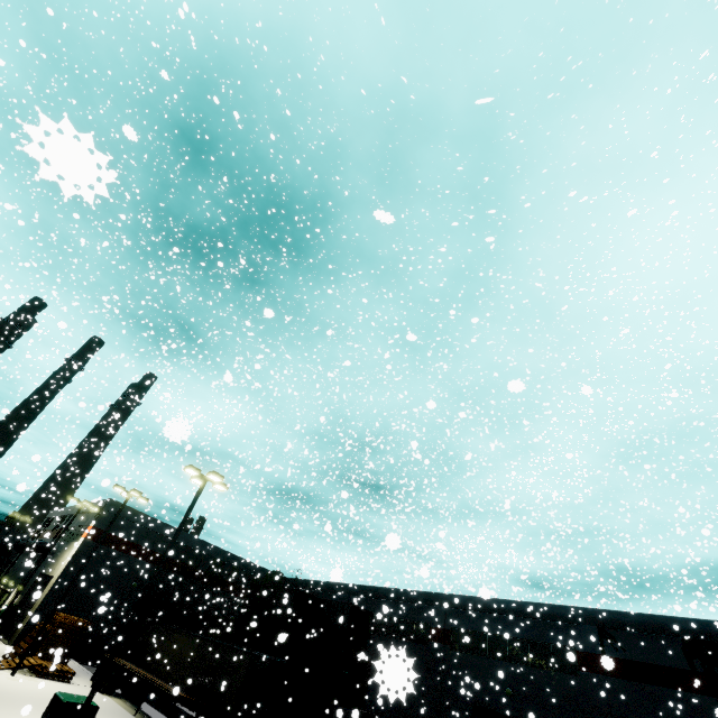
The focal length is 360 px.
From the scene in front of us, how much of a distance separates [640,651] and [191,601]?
3673 centimetres

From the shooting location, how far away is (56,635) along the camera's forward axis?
2353 centimetres

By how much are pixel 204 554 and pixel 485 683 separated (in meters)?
28.0

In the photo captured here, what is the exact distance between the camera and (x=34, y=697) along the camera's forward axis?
16422 millimetres

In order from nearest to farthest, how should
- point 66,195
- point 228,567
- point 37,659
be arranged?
point 66,195 < point 37,659 < point 228,567

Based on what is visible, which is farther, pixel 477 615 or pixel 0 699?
pixel 477 615

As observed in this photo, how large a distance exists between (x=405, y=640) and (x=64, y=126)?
38.7 meters

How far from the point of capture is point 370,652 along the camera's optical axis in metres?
31.6

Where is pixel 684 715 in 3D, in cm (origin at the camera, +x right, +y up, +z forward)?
(1732, -1893, 1908)

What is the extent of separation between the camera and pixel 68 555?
30359mm

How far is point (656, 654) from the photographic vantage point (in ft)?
68.9

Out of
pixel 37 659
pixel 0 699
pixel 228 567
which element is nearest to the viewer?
pixel 0 699

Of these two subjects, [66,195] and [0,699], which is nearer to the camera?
[66,195]

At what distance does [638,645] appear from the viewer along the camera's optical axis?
21.7 meters

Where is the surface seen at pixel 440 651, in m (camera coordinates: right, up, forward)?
(6.35, -22.81, 28.02)

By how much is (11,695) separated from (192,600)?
21773 mm

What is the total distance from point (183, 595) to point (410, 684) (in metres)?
43.9

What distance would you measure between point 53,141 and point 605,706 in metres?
32.5

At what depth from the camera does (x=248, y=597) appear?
1172 inches

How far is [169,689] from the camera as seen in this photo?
18344 mm

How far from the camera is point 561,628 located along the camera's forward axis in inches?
962

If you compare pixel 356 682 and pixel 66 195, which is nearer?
pixel 66 195

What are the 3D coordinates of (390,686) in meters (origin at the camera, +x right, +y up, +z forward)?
(0.12, -1.28, 1.40)
